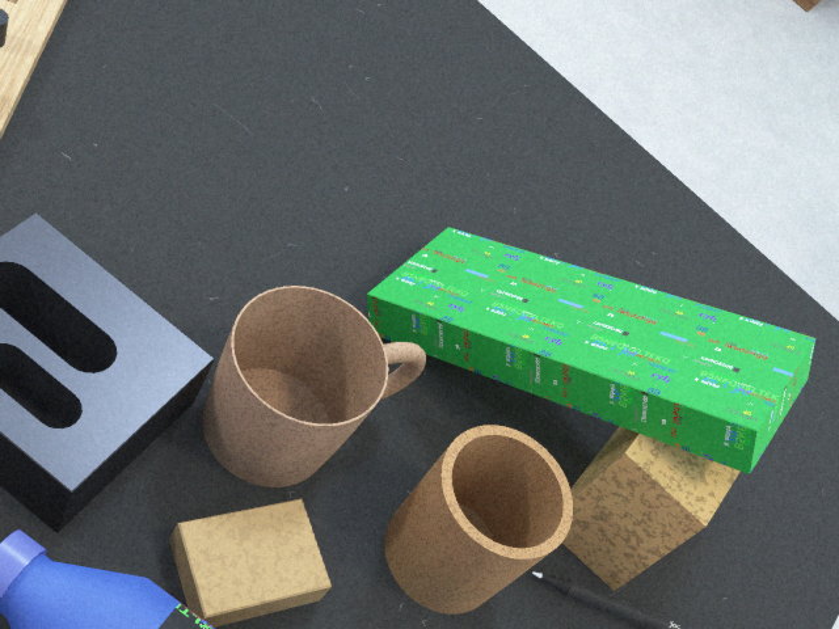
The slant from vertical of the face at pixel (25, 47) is 90°.
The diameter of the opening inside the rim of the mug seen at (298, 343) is 71 millimeters.
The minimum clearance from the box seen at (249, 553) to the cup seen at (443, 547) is 39 millimeters.
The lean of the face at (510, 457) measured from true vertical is 1°.
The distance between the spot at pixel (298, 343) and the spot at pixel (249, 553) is 110 millimeters.
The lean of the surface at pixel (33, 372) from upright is 0°.
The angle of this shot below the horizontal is 48°.
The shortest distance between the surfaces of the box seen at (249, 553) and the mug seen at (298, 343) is 13 millimeters.
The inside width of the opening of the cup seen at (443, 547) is 55 millimeters.
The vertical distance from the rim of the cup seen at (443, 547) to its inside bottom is 65 millimeters.
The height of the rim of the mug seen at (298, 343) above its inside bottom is 66 millimeters.
